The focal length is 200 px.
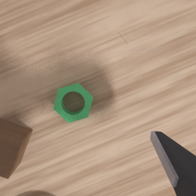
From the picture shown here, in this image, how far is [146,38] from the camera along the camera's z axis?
0.16m

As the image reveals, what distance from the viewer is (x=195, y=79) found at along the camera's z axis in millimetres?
162

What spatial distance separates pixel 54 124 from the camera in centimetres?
15.7

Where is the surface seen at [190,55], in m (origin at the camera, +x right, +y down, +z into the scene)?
(0.072, -0.033, 0.160)

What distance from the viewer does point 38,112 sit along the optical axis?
155 millimetres

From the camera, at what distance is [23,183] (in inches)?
6.27

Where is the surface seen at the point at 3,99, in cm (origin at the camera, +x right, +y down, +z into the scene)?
(-7.3, 0.1, 15.3)

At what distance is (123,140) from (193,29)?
0.336 ft

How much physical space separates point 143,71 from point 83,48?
5.0 centimetres

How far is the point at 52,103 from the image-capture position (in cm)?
15.6

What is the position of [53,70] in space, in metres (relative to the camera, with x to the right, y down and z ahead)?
(-0.035, -0.021, 0.154)

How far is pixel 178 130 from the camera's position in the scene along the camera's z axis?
0.17 metres

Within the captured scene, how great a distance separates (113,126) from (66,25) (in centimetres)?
8.6

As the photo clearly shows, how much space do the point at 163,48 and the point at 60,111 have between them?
0.303 ft

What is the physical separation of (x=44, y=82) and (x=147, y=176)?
11.2 cm

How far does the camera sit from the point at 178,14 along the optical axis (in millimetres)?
157

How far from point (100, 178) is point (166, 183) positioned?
0.178ft

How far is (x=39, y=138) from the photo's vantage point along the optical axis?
0.516 feet
